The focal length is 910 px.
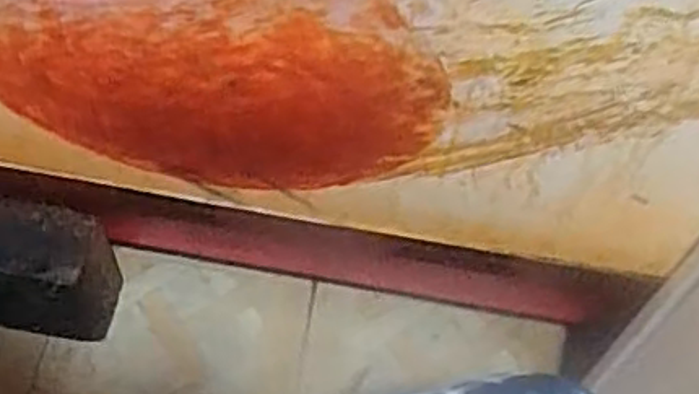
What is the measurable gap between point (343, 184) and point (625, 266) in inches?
9.23

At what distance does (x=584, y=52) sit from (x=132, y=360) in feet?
2.42

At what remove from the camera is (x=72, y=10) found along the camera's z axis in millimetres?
568

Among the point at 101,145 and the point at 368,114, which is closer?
the point at 368,114

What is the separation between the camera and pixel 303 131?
640mm

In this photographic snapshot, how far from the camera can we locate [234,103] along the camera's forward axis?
0.63m

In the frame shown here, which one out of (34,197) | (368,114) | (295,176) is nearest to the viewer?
(368,114)

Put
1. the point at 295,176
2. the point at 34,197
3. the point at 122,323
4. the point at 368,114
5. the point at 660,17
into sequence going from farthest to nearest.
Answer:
the point at 122,323
the point at 34,197
the point at 295,176
the point at 368,114
the point at 660,17

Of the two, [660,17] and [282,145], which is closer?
[660,17]

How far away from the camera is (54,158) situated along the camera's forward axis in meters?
0.74

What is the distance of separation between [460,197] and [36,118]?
1.078ft

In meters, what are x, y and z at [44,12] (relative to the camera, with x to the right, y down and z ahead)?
(-0.195, -0.118, 0.573)

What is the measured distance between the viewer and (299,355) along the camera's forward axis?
3.670 ft

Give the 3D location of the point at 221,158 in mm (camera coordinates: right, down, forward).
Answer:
(-98, -29, 696)

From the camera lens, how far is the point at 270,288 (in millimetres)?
1148

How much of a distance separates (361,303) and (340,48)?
0.64 meters

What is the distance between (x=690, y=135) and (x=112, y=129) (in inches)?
15.89

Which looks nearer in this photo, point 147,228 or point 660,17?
point 660,17

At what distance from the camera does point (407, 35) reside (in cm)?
53.6

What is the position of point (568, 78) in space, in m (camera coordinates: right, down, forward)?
(0.129, -0.069, 0.547)

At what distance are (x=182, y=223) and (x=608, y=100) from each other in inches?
22.58

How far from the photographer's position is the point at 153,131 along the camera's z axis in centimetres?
67.5

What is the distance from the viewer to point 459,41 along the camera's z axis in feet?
1.75
